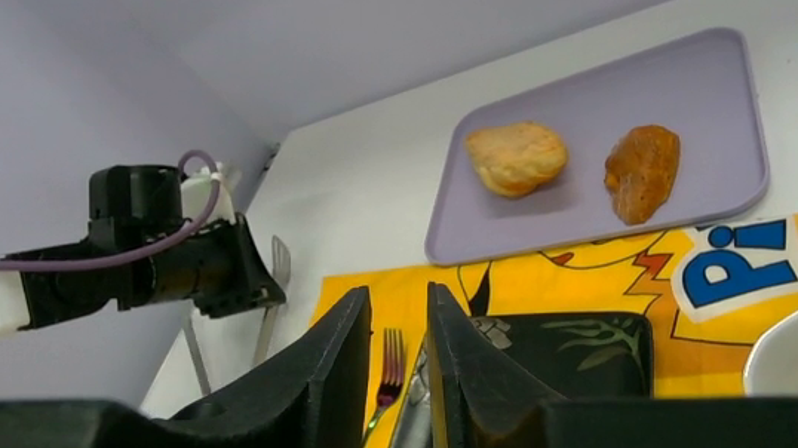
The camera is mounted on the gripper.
**In terms of horizontal position, does the bread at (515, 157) sit left of the gripper?
[a] Yes [b] No**
b

**Picture the gripper moving 30in forward the way it points: would its fingertips end up past the bread?
[a] No [b] Yes**
b

